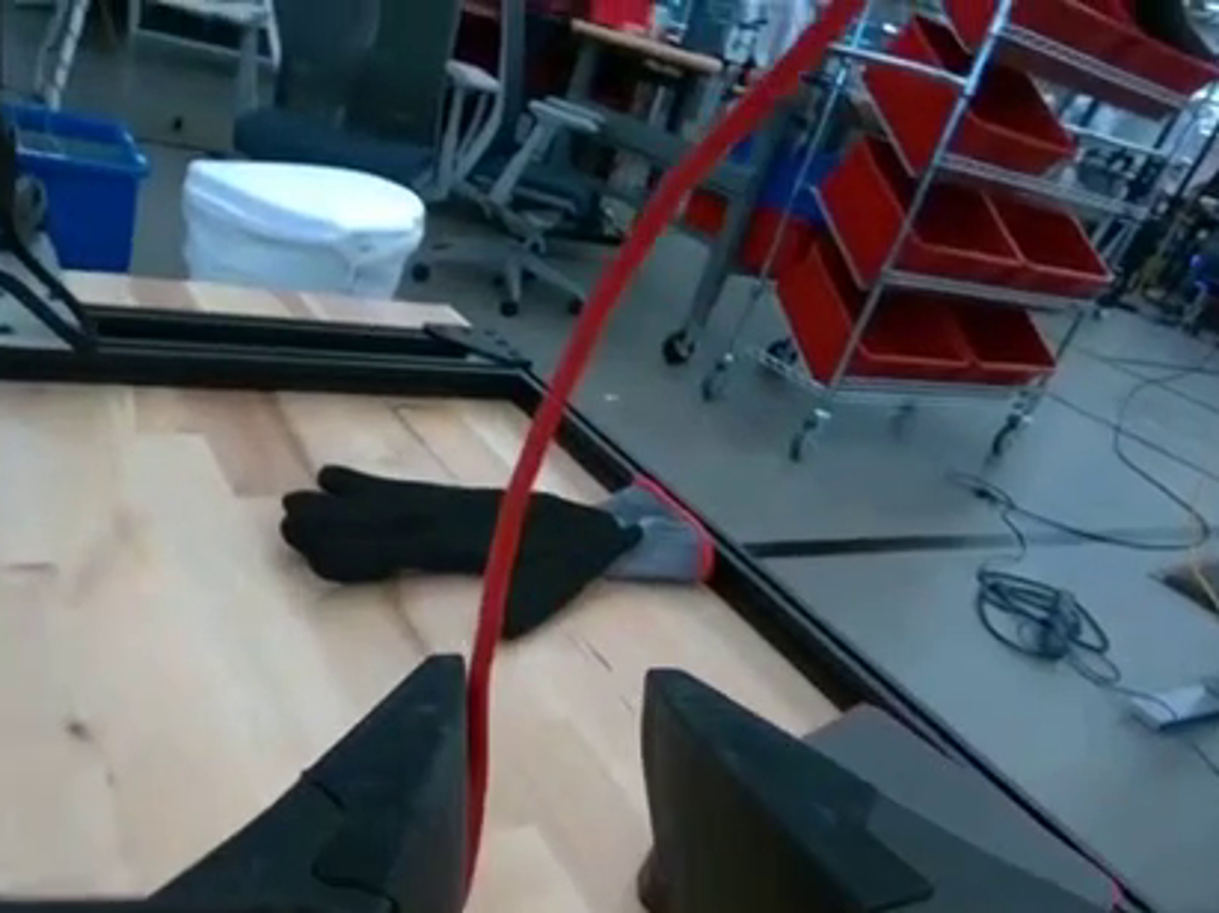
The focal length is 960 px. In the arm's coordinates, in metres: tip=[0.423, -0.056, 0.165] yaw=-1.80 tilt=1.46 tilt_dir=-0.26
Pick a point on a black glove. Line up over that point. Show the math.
Black glove: pixel (378, 529)
Spot straight below the gripper: below the picture
Gap right in the picture ≈ -0.026 m
Gap up in the picture ≈ 0.303 m
Picture right, in the arm's axes = (cos(yaw), sin(yaw)) = (cos(-1.80), sin(-1.80)) = (-0.227, -0.974)
Picture up, in the arm's axes = (-sin(yaw), cos(yaw)) = (0.974, -0.227)
Move = gap right × picture right + gap up × picture up = -0.026 × (-0.227, -0.974) + 0.303 × (0.974, -0.227) = (0.301, -0.043) m
Target = tip + move = (0.423, -0.056) + (0.301, -0.043) = (0.724, -0.099) m
Length of the move = √(0.301² + (-0.043)²) = 0.304 m
Lined up before moving (within 0.02 m)? 0.304 ≥ 0.02, so no
